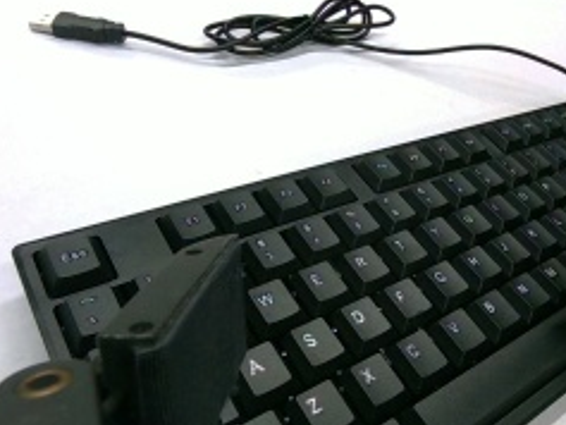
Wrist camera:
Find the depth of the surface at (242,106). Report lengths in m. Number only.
0.282

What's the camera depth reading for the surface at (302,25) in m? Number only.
0.330

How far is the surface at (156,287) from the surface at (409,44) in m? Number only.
0.334

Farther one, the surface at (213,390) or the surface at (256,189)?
surface at (256,189)

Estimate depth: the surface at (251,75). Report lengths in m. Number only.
0.305

